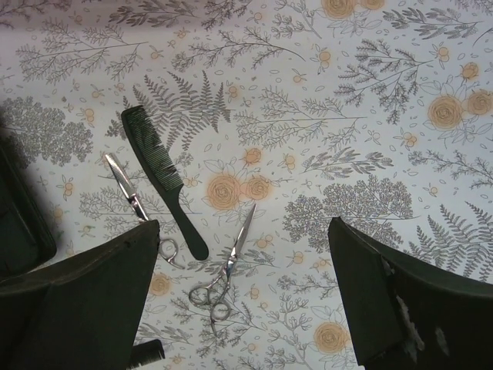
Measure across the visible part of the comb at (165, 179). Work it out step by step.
Real size ~ 20.5 cm
Edges: (128, 109), (207, 257)
Size in the image = sqrt((207 - 128)**2 + (257 - 109)**2) = 168 px
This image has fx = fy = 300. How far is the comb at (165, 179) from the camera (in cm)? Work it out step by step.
Distance = focal length * real size / size in the image = 300 * 20.5 / 168 = 36.6 cm
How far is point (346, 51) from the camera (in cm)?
35.8
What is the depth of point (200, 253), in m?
0.371
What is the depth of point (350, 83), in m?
0.359
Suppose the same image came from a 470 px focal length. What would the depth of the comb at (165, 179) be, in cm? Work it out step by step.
Distance = focal length * real size / size in the image = 470 * 20.5 / 168 = 57.4 cm
